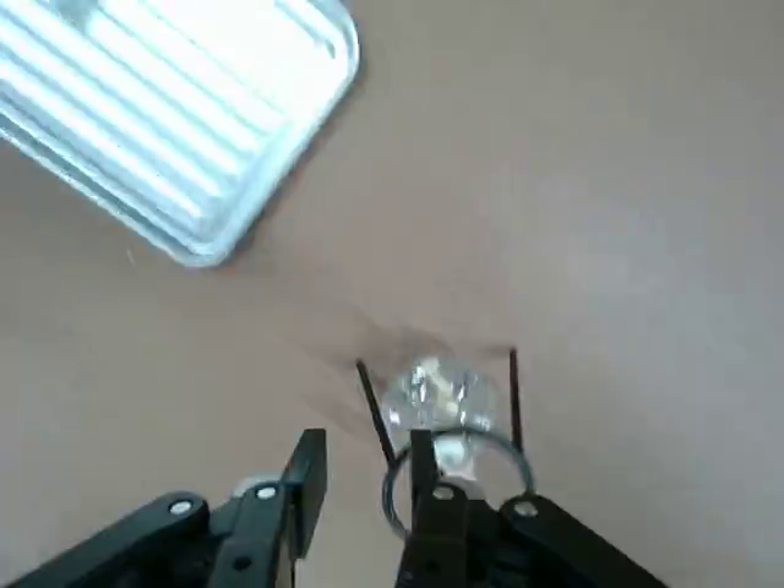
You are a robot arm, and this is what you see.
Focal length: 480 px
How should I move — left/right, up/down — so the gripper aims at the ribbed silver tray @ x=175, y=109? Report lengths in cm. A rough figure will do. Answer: 14 cm left, 16 cm up.
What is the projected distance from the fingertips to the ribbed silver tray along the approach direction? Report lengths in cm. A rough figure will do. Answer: Around 18 cm.
